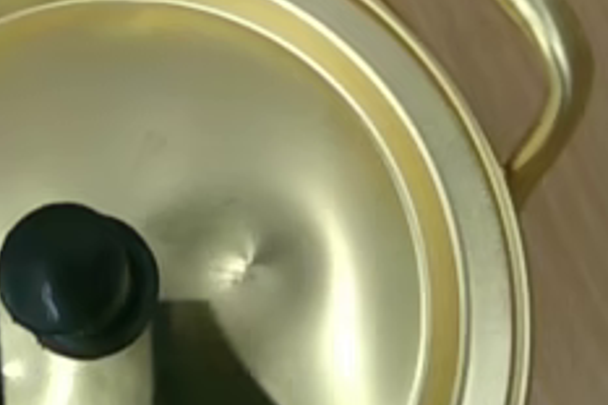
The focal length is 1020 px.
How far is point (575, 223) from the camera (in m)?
0.26
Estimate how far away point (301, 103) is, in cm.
20.7
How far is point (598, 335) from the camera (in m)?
0.25
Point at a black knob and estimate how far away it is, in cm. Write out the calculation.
Pixel: (82, 278)
Endpoints: (49, 351), (104, 215)
Apparent size = √((104 − 49)² + (351 − 215)²) = 147 px
Real size ≈ 2.5 cm
Distance = focal length × real size ÷ apparent size = 1020 × 2.5 ÷ 147 = 17.3 cm
